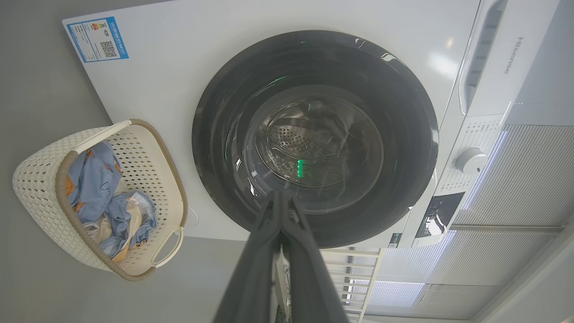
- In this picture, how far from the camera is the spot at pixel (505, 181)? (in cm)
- approx. 133.3 cm
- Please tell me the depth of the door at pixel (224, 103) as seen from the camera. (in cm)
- approx. 39.1 cm
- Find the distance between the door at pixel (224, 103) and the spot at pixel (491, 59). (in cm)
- approx. 44.3 cm
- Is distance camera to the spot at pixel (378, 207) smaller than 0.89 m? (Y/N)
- Y
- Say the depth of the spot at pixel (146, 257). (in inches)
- approx. 17.8 in
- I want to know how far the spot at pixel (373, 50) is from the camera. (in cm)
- approx. 32.2 cm
